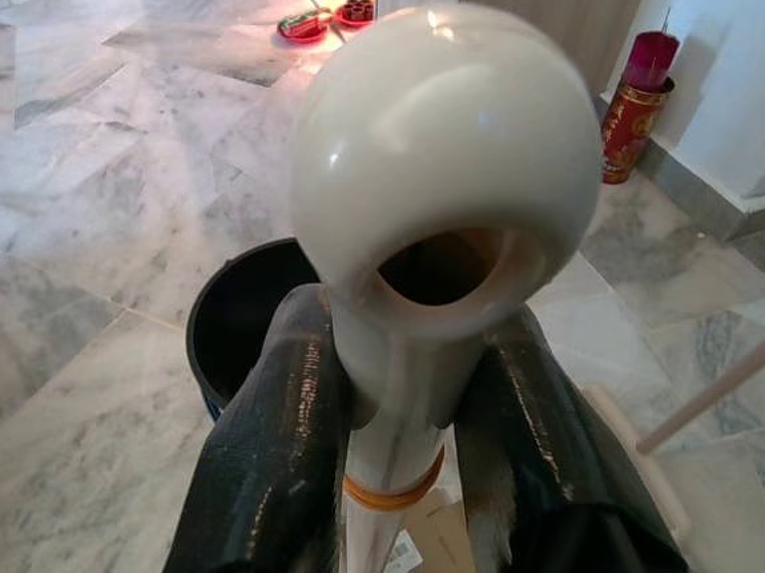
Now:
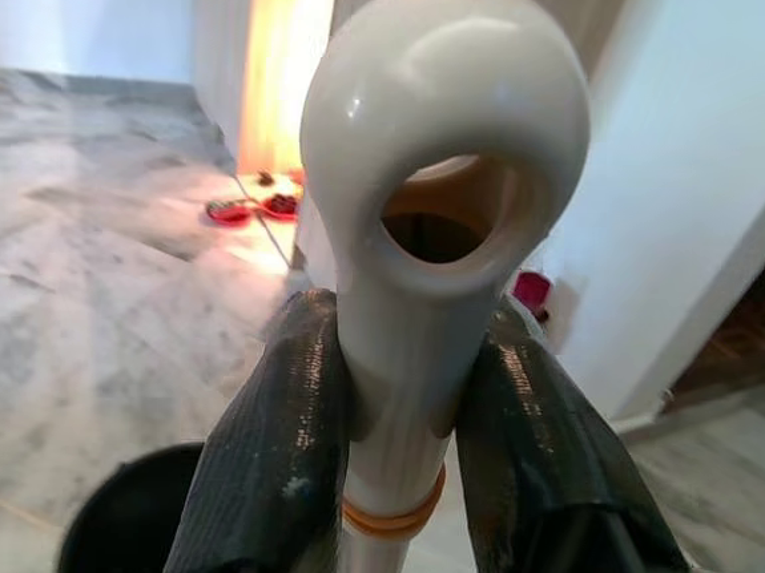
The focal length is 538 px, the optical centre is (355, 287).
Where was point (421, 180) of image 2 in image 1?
moved
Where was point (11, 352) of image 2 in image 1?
[122, 191]
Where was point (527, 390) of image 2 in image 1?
on the gripper
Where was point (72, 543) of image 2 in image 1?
[196, 328]
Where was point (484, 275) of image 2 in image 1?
moved
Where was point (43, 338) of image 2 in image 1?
[146, 175]
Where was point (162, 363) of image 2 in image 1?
[258, 186]
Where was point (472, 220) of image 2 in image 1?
on the gripper
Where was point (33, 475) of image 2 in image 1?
[163, 292]
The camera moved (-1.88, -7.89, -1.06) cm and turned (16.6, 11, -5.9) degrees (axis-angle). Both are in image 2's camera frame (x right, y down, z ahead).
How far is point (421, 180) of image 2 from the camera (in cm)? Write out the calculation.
In image 1: it moved, so can't triangulate
Depth by eye ~ 6.7 cm
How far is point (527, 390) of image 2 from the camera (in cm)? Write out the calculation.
In image 1: it moves with the camera, so can't triangulate
Depth by eye ~ 7.0 cm
